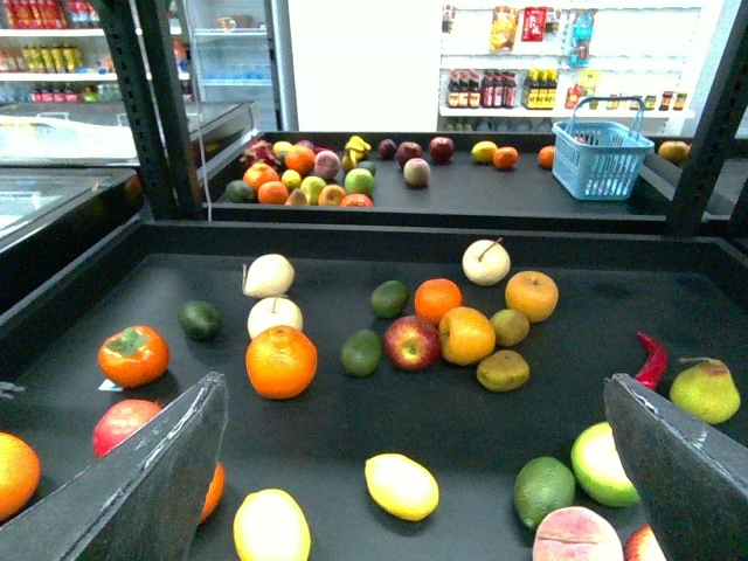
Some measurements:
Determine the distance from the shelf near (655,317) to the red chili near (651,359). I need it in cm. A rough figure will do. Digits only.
17
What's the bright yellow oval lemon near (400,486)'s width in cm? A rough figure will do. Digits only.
6
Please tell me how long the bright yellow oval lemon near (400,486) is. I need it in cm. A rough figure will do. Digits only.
9
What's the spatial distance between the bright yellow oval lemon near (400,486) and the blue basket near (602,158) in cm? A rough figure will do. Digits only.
137
